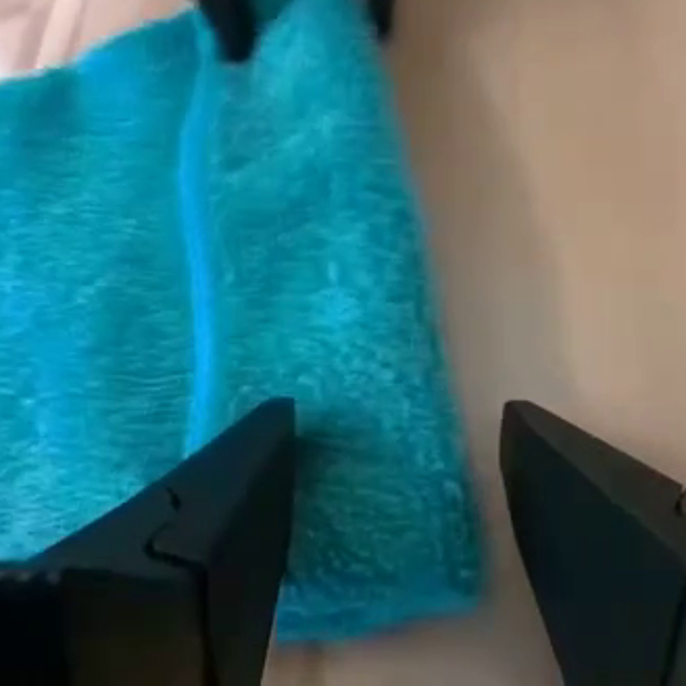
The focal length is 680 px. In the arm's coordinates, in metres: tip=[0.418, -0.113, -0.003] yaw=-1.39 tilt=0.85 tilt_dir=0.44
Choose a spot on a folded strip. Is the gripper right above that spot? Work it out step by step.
Folded strip: pixel (365, 499)
Going straight down, the gripper lands at: (416, 439)
Gap right in the picture ≈ -0.010 m
Gap up in the picture ≈ -0.008 m
Picture right, in the arm's axes = (cos(yaw), sin(yaw)) = (cos(-1.39), sin(-1.39)) = (0.180, -0.984)
Picture up, in the arm's axes = (-sin(yaw), cos(yaw)) = (0.984, 0.180)
Move = gap right · picture right + gap up · picture up = -0.010 · (0.180, -0.984) + (-0.008) · (0.984, 0.180) = (-0.010, 0.008) m
Goal = tip + move = (0.418, -0.113) + (-0.010, 0.008) = (0.408, -0.105) m
Distance to move = √((-0.010)² + 0.008²) = 0.013 m
Lined up (within 0.02 m)? 0.013 < 0.02, so yes
